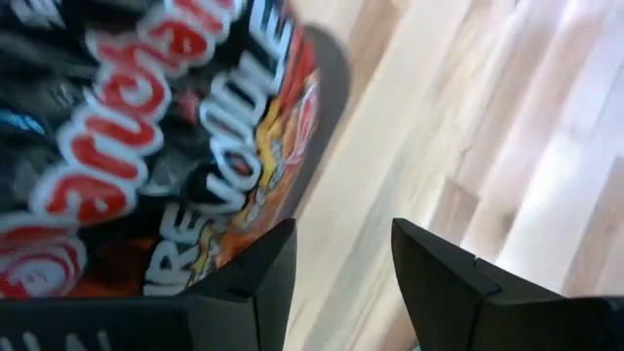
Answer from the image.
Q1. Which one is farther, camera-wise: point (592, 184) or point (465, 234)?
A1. point (592, 184)

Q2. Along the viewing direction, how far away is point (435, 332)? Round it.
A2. 3in

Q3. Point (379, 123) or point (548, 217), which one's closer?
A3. point (379, 123)

